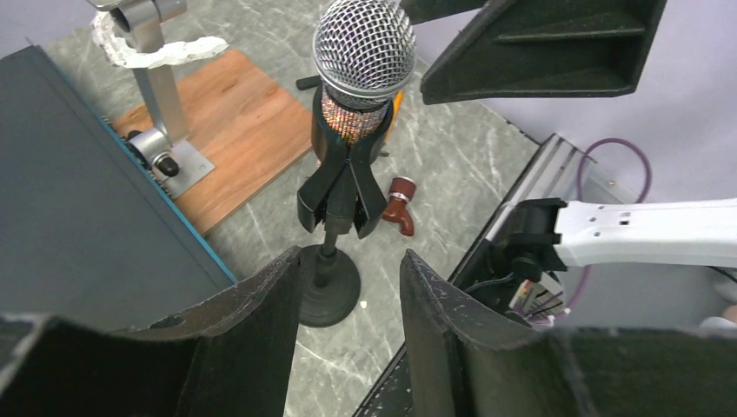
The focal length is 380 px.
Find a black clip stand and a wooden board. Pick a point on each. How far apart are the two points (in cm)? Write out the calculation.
Black clip stand: at (341, 201), depth ≈ 20.5 cm
Wooden board: at (249, 121), depth ≈ 57.1 cm
Difference across the image ≈ 21.2 cm
Depth difference = 57.1 - 20.5 = 36.6 cm
Total distance = √(difference across the image² + depth difference²) = √(21.2² + 36.6²) = 42.3 cm
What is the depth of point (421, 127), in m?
0.643
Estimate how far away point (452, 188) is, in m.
0.605
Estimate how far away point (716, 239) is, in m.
0.322
